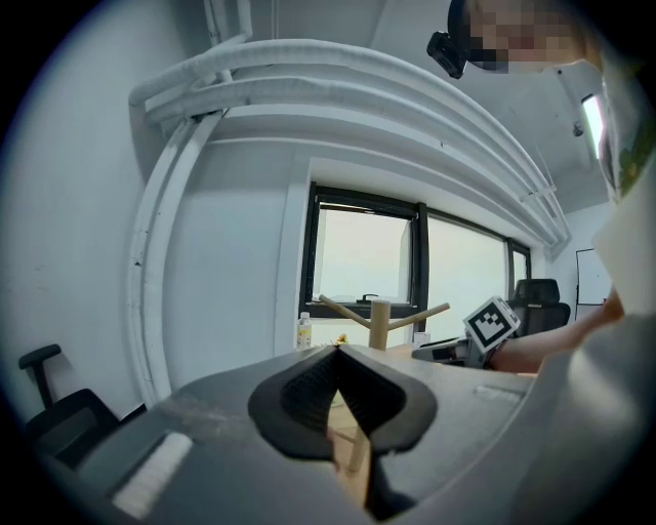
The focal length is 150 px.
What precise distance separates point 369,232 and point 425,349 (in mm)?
1011

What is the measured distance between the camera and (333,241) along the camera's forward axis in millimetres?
1129

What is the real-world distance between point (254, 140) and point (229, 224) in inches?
23.28

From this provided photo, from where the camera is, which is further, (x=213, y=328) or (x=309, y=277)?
(x=309, y=277)

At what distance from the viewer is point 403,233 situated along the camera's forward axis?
120.3cm

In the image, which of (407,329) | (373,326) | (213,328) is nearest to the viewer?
(373,326)

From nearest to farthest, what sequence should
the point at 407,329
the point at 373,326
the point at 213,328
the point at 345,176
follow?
1. the point at 373,326
2. the point at 213,328
3. the point at 345,176
4. the point at 407,329

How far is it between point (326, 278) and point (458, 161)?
53.51 inches

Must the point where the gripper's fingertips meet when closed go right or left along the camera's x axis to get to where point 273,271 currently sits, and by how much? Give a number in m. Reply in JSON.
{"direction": "left", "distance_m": 0.282}

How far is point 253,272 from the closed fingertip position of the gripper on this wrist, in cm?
70.8

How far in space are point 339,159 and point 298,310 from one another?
96.4 centimetres

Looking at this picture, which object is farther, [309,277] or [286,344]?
[309,277]

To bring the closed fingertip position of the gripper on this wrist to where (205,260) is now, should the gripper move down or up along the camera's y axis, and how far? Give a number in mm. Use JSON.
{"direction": "up", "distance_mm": 71}

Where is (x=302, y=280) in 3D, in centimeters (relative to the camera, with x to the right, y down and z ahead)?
(-17.5, 10.4, 97.6)

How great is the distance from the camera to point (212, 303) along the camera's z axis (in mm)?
664

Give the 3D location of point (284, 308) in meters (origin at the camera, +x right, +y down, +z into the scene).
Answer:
(-0.214, 0.206, 0.693)

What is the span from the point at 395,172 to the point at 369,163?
0.176 metres

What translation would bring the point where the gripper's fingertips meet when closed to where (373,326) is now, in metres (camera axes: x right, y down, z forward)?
(0.039, 0.014, 0.048)

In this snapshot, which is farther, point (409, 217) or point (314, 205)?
point (409, 217)

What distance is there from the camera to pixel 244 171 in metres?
0.755

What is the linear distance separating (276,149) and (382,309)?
1.060 m

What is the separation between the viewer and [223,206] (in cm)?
72.1

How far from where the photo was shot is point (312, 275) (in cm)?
101.8

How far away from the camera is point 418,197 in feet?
3.511

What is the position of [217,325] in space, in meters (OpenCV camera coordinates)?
(-0.571, 0.312, 0.655)

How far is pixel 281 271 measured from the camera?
71.0cm

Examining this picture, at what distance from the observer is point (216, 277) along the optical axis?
680mm
